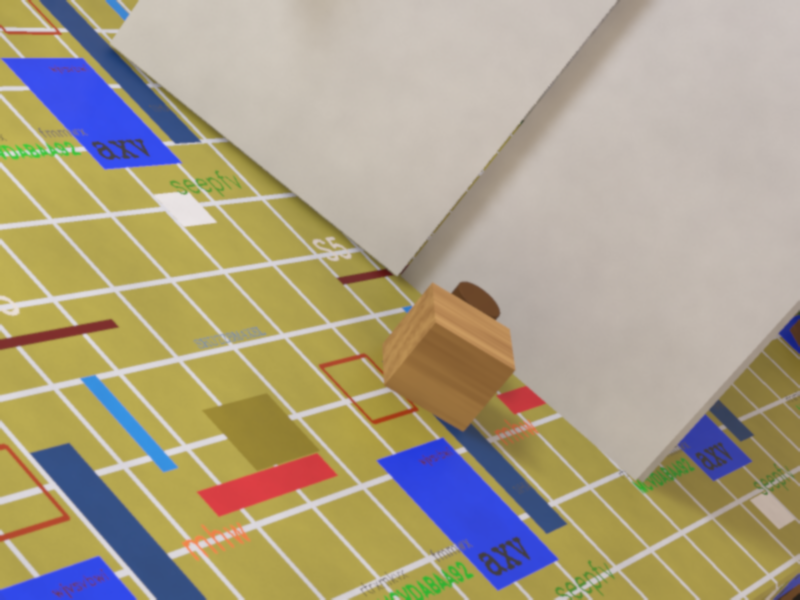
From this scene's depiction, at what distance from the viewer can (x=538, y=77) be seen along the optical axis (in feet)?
3.366

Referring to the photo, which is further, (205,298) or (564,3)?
(564,3)

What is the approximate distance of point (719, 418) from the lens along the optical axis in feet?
3.955

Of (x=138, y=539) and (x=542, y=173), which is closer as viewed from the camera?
(x=138, y=539)

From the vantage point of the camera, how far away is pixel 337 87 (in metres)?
1.054

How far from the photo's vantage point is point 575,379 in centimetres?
106.9

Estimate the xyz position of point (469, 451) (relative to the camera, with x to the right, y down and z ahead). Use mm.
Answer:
(32, 70, 983)

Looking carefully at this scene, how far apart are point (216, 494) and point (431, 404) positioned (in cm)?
18.6

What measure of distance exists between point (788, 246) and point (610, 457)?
142 millimetres

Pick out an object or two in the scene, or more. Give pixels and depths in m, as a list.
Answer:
- block [447,357]: 0.974 m

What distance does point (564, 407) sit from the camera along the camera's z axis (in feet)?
3.524

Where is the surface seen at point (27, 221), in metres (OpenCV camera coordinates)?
(-0.156, -0.033, 0.895)

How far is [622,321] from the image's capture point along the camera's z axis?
1.053m

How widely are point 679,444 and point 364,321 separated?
21.6cm

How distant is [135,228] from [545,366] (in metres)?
0.236

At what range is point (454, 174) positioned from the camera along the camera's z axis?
3.451ft

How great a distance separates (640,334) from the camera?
105.2 cm

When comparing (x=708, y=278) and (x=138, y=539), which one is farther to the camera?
(x=708, y=278)
